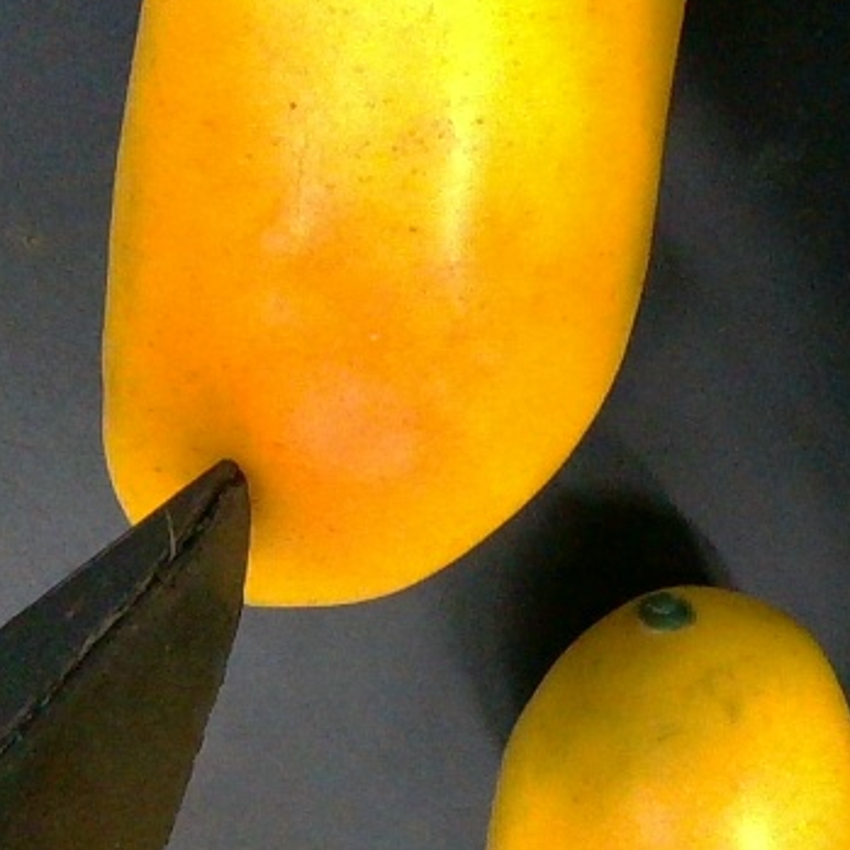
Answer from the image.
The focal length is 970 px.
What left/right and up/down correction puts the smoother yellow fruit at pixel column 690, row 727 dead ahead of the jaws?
right by 9 mm / down by 47 mm

